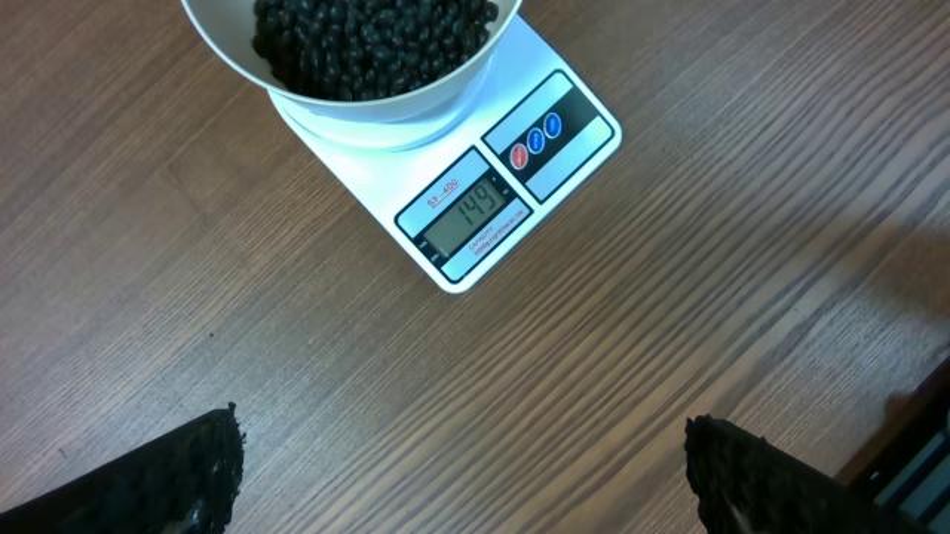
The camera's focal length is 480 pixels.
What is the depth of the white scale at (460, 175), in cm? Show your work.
Actual size ≈ 15.1 cm
Opposite edges: (359, 201), (538, 35)
Size in the image = √((538 − 359)² + (201 − 35)²) = 244 px
Depth = focal length × actual size ÷ size in the image = 480 × 15.1 ÷ 244 = 29.7 cm
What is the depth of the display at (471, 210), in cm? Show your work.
Actual size ≈ 5.2 cm
Opposite edges: (433, 247), (495, 188)
Size in the image = √((495 − 433)² + (247 − 188)²) = 86 px
Depth = focal length × actual size ÷ size in the image = 480 × 5.2 ÷ 86 = 29.0 cm
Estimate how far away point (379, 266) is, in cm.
30.9
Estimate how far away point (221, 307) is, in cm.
30.5
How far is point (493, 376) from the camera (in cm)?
30.6
